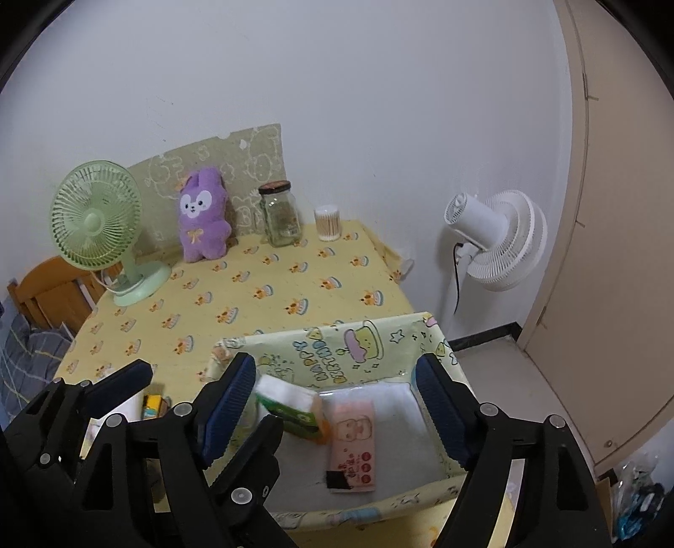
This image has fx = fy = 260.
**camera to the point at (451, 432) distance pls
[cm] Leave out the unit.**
7.3

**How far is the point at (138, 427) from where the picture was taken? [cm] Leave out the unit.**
6.1

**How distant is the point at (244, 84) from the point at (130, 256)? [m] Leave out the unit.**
0.477

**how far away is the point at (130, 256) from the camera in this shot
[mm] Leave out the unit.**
458

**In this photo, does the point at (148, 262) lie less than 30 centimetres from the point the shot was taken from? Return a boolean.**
False

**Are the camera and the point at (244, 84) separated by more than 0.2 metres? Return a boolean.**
True

